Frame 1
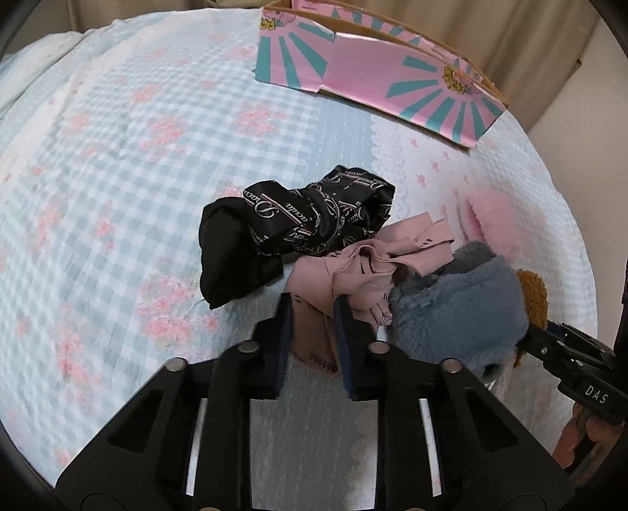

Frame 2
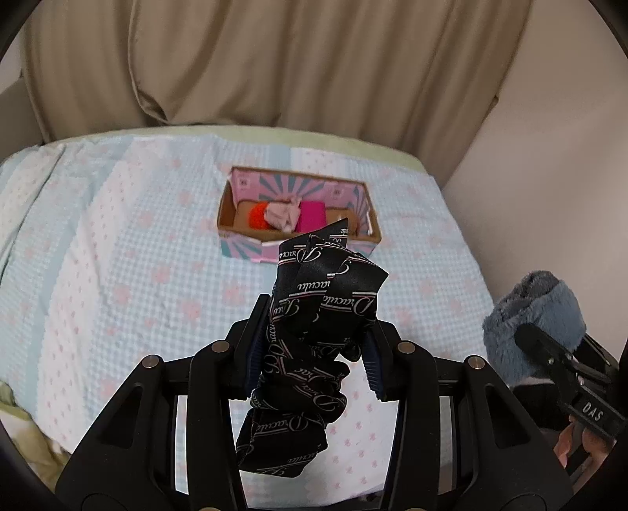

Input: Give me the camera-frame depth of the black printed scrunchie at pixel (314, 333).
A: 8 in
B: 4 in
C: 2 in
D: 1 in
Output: B
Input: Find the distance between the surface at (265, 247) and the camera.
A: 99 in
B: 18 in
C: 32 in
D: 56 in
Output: B
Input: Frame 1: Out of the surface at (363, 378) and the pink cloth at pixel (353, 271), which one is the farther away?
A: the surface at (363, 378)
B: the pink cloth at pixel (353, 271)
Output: B
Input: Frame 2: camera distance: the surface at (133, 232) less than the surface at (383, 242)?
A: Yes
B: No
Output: A
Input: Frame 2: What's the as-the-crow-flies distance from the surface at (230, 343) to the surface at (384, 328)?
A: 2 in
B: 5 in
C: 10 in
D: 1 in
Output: A
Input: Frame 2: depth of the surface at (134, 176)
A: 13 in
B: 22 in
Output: B
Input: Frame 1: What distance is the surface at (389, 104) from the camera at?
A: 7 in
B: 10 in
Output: B
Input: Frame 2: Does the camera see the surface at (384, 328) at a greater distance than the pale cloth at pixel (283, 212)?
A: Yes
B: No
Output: B
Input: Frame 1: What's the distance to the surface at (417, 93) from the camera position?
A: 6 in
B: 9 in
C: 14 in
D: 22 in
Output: B
